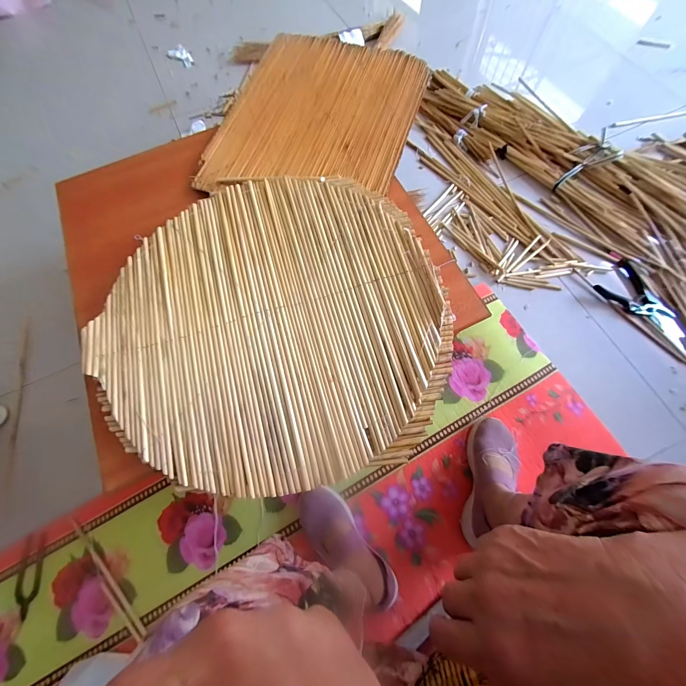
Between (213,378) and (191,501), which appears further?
(191,501)

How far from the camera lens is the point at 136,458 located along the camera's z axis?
18.03 inches

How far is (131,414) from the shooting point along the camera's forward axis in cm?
46.5

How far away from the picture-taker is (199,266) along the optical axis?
21.32 inches

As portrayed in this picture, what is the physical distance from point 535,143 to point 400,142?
569 millimetres

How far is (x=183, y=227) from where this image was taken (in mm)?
568

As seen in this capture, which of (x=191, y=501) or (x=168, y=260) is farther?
(x=191, y=501)

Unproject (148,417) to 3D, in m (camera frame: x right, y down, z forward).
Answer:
(-0.310, 0.119, 0.463)

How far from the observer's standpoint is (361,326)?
19.58 inches

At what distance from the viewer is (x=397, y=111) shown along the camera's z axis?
2.203 ft

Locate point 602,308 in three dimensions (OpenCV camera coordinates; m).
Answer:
(0.702, -0.093, 0.786)

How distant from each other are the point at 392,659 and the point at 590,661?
0.31 metres

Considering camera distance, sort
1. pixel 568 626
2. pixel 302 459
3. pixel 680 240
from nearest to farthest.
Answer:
pixel 568 626 < pixel 302 459 < pixel 680 240

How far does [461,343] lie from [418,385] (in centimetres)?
34.3

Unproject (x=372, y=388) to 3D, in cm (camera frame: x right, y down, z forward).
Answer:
(4.8, 7.4, 47.2)

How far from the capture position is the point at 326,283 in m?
0.52

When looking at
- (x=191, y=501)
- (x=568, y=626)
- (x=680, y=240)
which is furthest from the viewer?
(x=680, y=240)

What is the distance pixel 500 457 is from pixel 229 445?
53.1cm

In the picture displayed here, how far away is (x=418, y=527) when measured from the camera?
0.62 metres

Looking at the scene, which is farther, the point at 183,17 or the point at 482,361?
the point at 183,17

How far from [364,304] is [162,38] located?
1619 millimetres

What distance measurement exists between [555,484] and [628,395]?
611mm

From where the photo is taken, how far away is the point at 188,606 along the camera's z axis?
0.26 metres
